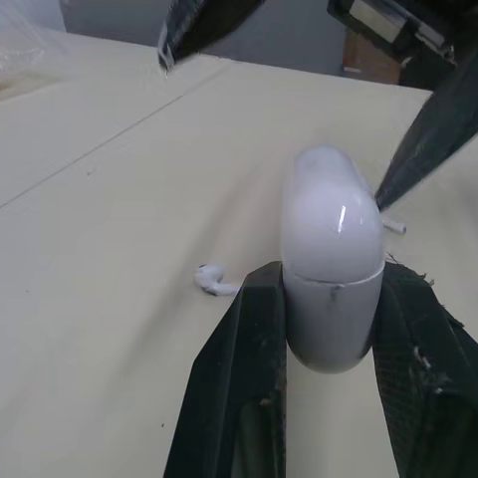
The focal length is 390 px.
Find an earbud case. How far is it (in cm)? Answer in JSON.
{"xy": [329, 219], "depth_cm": 7.2}
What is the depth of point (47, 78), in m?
0.492
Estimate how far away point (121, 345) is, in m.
0.186
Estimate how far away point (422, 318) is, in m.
0.066
